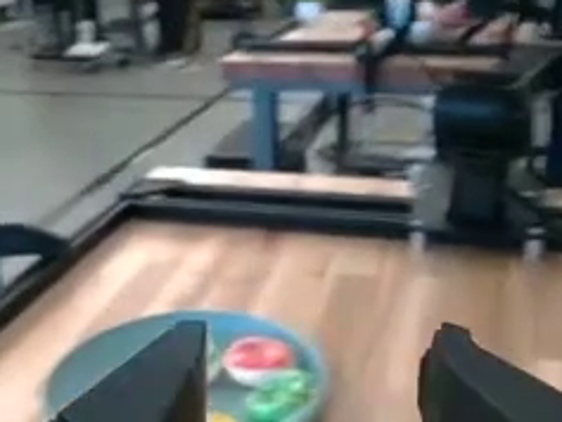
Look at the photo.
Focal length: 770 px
### How far from the camera would you say point [100, 3] is? Round it.
556 centimetres.

### How far from the camera would you say point [416, 235] is? Round it.
76 centimetres.

### How far from the camera would you say point [3, 24] is? Round it.
577 centimetres.

### How far from the camera would you say point [216, 219] is? Round it.
83 centimetres.

### How far from the camera would you say point [425, 205] is? Round it.
80 centimetres.

### How far from the camera would you say point [363, 273] is? Round it.
71 centimetres.

### Estimate the camera's range to point [55, 323]. Round it.
63 centimetres.

